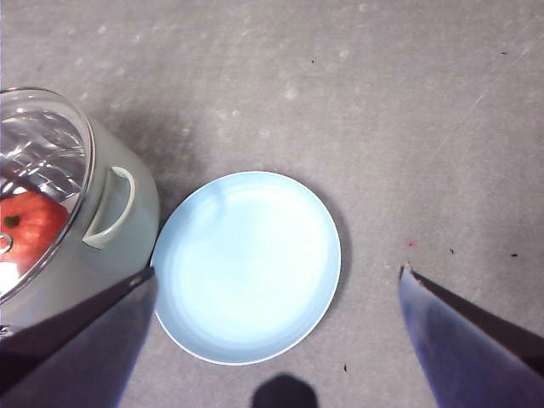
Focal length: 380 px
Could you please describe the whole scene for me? A round, pale blue plate lies empty on a worn grey surface with a few small dark specks. To its left is a light-coloured pot with a handle and a clear lid, and a reddish-orange, pumpkin-like object can be seen inside it. Blurry gripper fingers reach in from the lower left and lower right.
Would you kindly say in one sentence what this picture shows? It shows a view from above of an empty pale blue plate beside a lidded pot holding a reddish-orange object, with gripper fingers at the lower edges.
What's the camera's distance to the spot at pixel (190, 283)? 41.1cm
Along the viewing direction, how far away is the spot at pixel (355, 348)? 35.3cm
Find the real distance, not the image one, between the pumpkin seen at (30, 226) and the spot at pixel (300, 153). 28.5cm
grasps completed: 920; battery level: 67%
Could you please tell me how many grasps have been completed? 920 grasps
